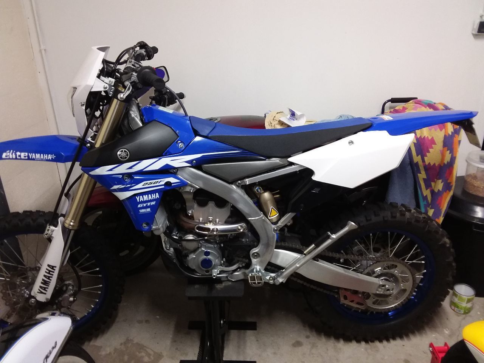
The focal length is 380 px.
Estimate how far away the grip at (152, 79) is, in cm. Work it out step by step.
Edges: (138, 81), (164, 81)
Physical size ≈ 7.5 cm
Size in pixels = 164 − 138 = 26 px
Depth = focal length × physical size ÷ size in pixels = 380 × 7.5 ÷ 26 = 109.6 cm
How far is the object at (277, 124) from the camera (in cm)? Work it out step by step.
Edges: (264, 124), (316, 121)
Physical size ≈ 27.7 cm
Size in pixels = √((316 − 264)² + (124 − 121)²) = 52 px
Depth = focal length × physical size ÷ size in pixels = 380 × 27.7 ÷ 52 = 202.4 cm
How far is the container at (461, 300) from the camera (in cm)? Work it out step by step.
Edges: (462, 283), (462, 314)
Physical size ≈ 15.9 cm
Size in pixels = 314 − 283 = 31 px
Depth = focal length × physical size ÷ size in pixels = 380 × 15.9 ÷ 31 = 194.9 cm
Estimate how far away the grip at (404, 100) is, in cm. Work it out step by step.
Edges: (389, 99), (416, 99)
Physical size ≈ 13.7 cm
Size in pixels = 416 − 389 = 27 px
Depth = focal length × physical size ÷ size in pixels = 380 × 13.7 ÷ 27 = 192.8 cm
